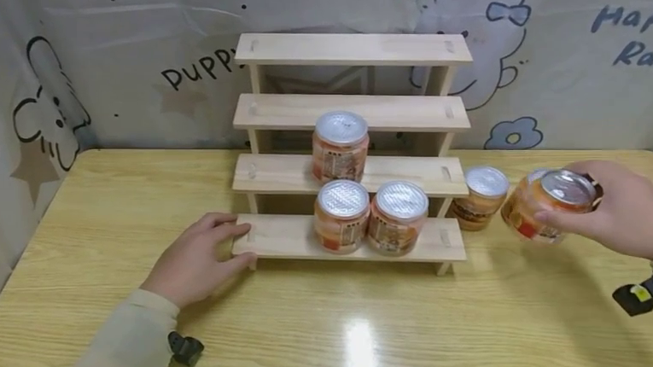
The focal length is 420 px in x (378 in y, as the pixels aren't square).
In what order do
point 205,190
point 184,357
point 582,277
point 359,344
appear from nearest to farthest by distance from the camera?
point 184,357, point 359,344, point 582,277, point 205,190

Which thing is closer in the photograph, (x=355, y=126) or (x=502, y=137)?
(x=355, y=126)

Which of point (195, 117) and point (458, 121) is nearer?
point (458, 121)

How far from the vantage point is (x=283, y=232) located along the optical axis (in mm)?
543

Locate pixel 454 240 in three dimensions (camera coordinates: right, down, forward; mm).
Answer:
(162, 80, 549)

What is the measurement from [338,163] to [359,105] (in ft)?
0.41

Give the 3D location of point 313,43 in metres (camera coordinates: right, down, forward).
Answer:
(-0.017, -0.204, 0.542)

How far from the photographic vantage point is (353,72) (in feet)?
2.02

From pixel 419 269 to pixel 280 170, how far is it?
0.23 m

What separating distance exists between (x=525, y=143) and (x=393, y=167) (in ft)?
1.06

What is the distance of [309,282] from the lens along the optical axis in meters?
0.56

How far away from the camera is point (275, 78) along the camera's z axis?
24.37 inches

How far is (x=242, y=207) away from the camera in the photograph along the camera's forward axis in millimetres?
638

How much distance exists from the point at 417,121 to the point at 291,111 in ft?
0.53

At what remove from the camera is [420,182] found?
1.747ft

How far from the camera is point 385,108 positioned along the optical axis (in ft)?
1.80

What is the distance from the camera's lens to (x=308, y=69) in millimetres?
609

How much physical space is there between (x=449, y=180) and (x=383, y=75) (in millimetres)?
202

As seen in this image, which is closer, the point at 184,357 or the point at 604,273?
the point at 184,357

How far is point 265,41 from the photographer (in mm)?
544

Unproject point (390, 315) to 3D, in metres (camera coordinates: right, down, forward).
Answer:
(0.079, 0.182, 0.534)

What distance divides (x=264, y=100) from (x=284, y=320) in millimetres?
314

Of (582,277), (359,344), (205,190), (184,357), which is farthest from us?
(205,190)
